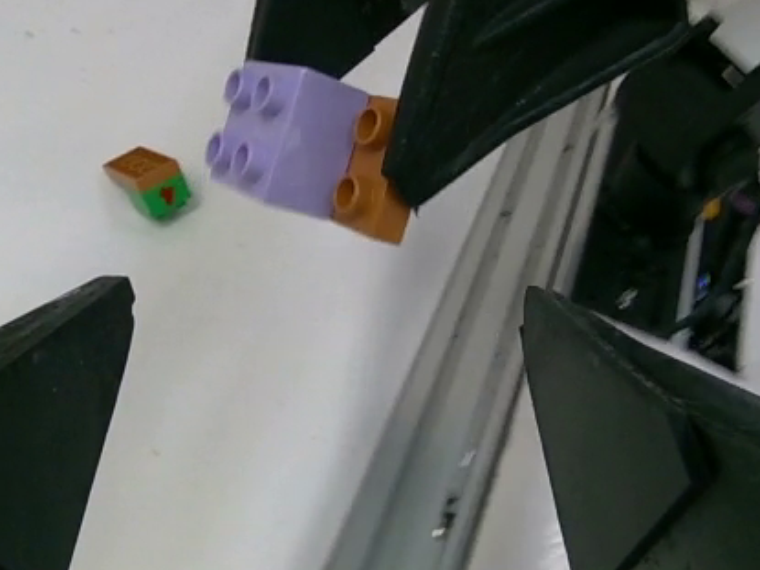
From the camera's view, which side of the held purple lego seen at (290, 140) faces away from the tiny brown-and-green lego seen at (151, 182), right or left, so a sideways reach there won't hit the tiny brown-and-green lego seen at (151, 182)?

right

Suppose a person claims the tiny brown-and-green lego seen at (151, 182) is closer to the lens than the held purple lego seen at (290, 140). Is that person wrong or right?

wrong

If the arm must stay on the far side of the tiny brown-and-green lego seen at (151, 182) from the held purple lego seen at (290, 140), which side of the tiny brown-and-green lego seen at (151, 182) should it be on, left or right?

left

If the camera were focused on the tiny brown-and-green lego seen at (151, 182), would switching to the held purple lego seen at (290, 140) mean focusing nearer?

yes

